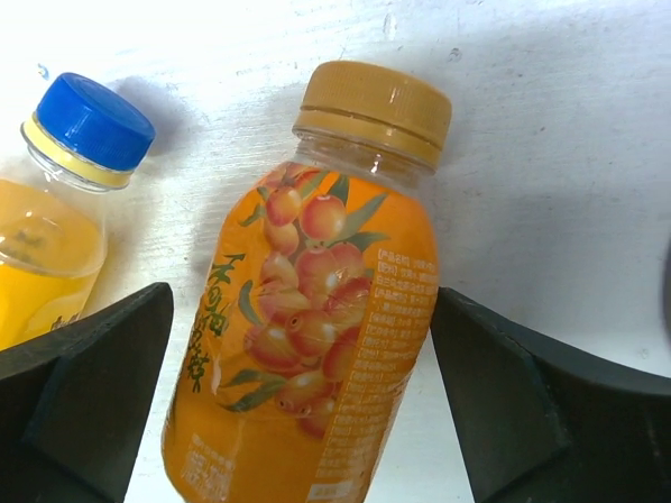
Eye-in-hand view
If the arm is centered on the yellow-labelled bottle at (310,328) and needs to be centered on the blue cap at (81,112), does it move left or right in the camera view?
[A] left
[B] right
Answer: A
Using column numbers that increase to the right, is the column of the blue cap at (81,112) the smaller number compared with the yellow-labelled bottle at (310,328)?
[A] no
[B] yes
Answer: B
